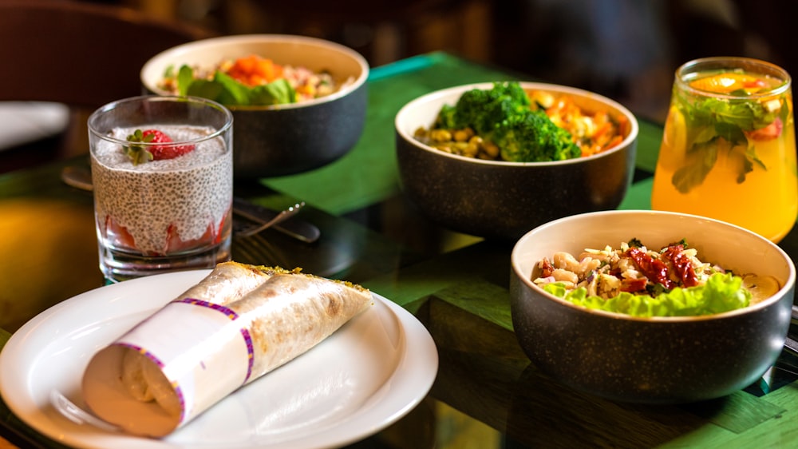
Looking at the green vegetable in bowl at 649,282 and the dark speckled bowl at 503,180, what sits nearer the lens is the green vegetable in bowl.
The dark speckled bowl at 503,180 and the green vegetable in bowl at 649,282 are 16.7cm apart.
